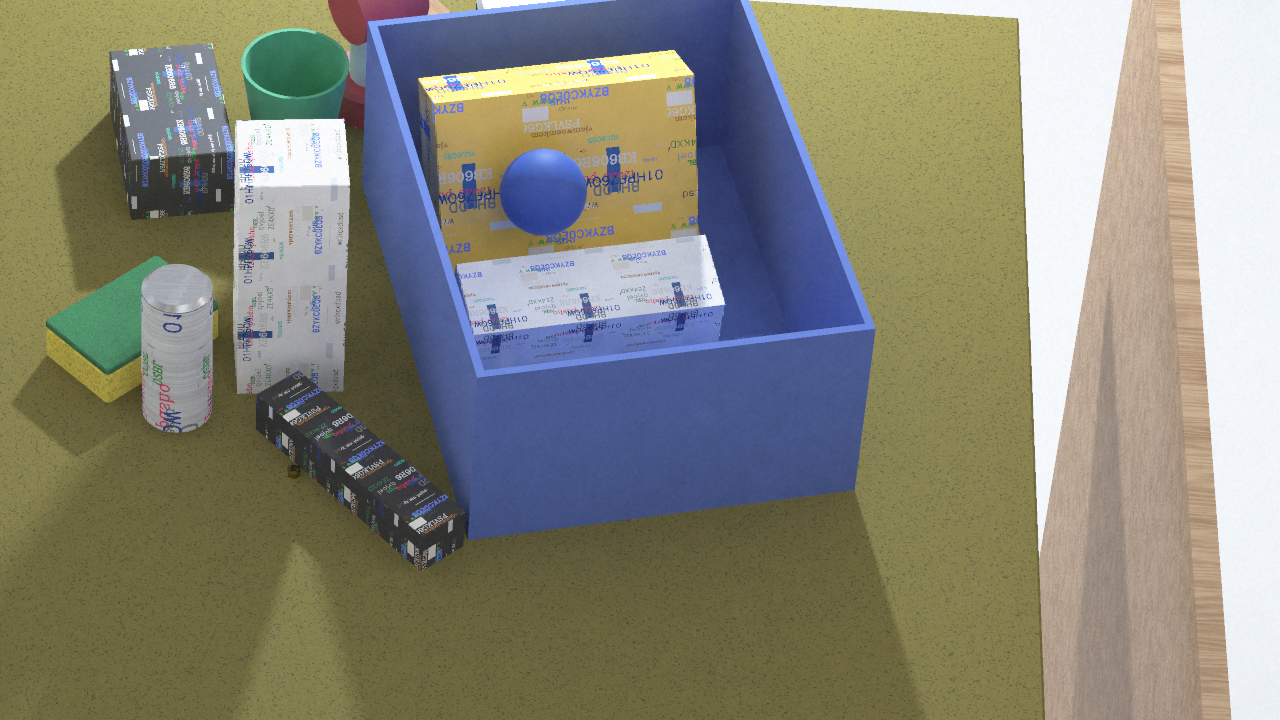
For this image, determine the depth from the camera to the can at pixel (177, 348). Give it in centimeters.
roughly 392 centimeters
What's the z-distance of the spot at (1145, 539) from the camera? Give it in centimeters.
roughly 408 centimeters
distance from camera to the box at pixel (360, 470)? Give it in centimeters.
roughly 392 centimeters
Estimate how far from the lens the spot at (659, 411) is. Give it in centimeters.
roughly 388 centimeters
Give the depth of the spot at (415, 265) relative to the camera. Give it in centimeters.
roughly 401 centimeters
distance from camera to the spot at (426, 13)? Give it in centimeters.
roughly 420 centimeters
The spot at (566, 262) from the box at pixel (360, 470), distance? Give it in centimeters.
roughly 25 centimeters
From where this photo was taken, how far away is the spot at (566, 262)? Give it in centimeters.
roughly 404 centimeters
